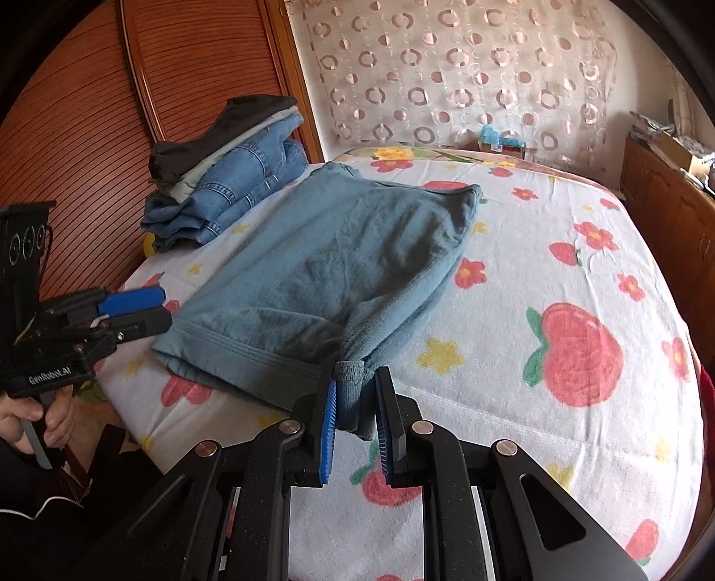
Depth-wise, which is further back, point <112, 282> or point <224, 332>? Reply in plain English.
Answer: Point <112, 282> is more distant.
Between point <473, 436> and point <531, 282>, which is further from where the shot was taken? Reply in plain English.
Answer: point <531, 282>
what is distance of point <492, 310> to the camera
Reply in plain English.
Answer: That's 0.178 metres.
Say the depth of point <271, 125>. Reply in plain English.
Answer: Its depth is about 0.288 metres.
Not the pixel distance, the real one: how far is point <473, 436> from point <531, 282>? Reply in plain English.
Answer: About 0.130 metres.
